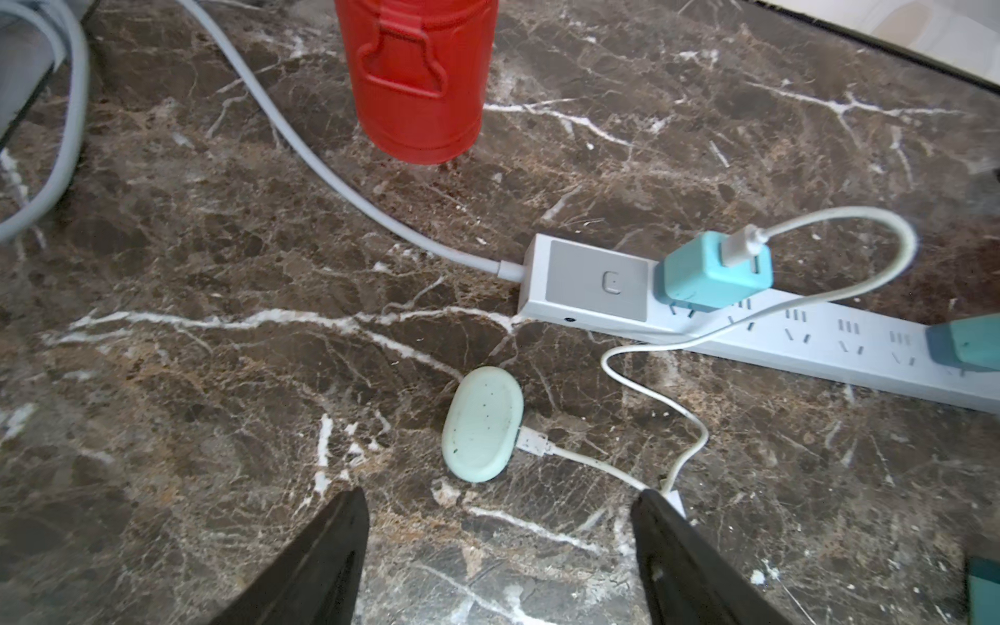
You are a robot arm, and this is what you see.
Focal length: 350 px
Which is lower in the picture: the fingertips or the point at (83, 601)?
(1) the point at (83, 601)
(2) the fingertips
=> (1)
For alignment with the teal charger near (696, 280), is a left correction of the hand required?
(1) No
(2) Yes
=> (1)
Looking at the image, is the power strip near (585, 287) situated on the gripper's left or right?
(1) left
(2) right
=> (2)
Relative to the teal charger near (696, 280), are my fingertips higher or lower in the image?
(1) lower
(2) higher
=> (1)
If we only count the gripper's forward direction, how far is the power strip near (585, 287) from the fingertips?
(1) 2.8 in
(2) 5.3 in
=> (2)
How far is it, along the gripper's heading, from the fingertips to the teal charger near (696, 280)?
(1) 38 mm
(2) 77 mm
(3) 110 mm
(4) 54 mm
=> (3)
